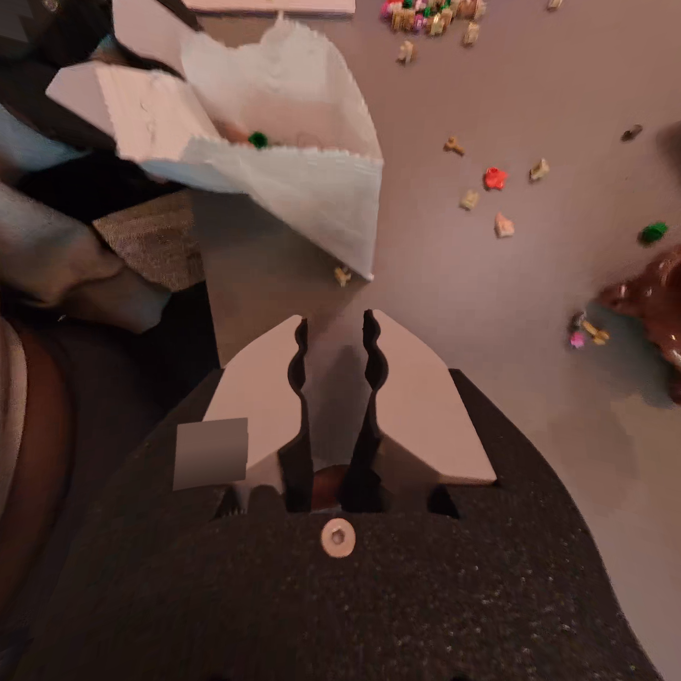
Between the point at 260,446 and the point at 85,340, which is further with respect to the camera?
the point at 85,340

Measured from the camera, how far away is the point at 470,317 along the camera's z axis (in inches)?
6.44

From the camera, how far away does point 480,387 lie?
15.4 centimetres

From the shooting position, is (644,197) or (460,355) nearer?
(460,355)

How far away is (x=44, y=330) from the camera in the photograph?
0.215 metres

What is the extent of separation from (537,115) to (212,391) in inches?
10.64

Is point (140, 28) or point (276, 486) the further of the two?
point (140, 28)

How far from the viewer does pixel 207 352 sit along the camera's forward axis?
284 millimetres

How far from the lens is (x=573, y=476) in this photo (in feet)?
0.470

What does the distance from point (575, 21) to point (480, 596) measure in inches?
14.66

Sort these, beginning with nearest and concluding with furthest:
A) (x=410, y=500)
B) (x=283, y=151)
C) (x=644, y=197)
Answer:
(x=410, y=500) → (x=283, y=151) → (x=644, y=197)

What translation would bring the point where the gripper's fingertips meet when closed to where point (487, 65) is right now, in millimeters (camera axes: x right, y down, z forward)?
(109, -191, 66)

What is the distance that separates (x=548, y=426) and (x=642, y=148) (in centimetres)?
20.3

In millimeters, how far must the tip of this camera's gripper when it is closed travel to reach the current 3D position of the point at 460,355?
72

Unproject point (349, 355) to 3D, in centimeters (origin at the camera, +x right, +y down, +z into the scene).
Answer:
(0.5, 0.8, 15.8)

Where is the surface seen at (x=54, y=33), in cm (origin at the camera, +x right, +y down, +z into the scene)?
(-12.8, -13.7, 12.8)

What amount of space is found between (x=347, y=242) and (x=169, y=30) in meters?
0.130

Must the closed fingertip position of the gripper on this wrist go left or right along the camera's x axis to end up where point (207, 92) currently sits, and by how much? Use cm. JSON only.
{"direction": "left", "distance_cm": 5.6}

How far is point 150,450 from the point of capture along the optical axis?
0.068 meters

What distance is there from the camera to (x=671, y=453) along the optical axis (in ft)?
0.480

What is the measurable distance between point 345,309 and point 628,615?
0.636 ft

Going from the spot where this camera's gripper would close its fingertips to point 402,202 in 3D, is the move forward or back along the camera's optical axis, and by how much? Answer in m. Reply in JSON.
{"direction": "forward", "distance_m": 0.038}

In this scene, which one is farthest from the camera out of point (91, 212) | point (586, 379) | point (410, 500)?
point (91, 212)

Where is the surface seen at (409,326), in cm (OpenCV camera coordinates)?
(3.9, -0.8, 16.2)

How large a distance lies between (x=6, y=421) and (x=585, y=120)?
0.400 metres

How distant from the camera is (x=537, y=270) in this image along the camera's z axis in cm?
17.1

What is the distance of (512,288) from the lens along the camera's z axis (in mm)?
168
